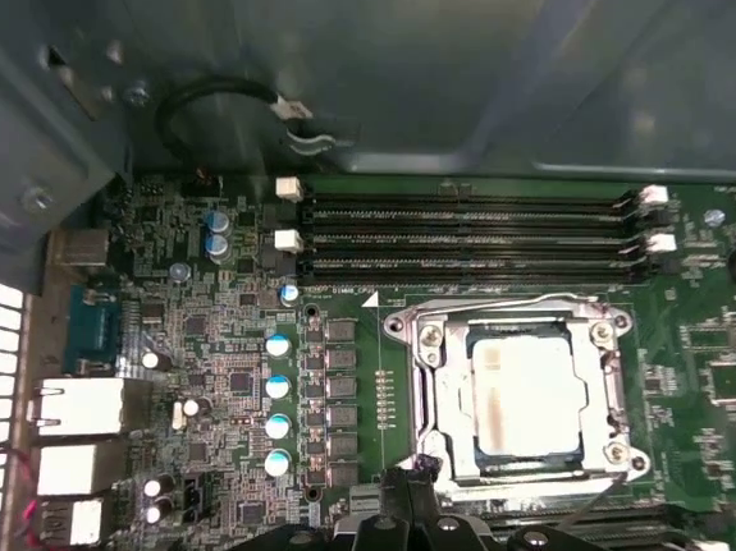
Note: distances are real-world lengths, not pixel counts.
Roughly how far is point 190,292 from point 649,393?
187 millimetres

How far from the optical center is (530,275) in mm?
207

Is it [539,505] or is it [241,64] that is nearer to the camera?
[241,64]

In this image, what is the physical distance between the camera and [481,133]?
189 millimetres

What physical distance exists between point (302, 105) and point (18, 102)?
0.271 feet

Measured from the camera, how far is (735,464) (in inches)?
7.83

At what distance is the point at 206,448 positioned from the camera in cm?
18.1

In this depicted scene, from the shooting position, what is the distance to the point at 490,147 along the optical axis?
198mm

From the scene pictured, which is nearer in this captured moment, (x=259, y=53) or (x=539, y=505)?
(x=259, y=53)

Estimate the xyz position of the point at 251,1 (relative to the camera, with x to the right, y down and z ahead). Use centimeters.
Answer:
(-2.8, -6.7, 12.6)

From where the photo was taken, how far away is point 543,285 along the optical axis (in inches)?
8.12

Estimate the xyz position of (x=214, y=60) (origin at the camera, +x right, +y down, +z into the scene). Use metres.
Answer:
(-0.043, -0.061, 0.145)

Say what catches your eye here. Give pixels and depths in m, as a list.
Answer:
- green motherboard [199, 362]: 0.187 m
- cpu [524, 390]: 0.189 m
- motherboard socket [444, 400]: 0.187 m

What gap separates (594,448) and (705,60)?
0.136 m

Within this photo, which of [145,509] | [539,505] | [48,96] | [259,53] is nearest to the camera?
[48,96]

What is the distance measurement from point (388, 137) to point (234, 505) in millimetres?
145

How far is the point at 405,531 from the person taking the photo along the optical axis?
0.338 ft

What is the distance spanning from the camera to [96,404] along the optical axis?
0.501 feet
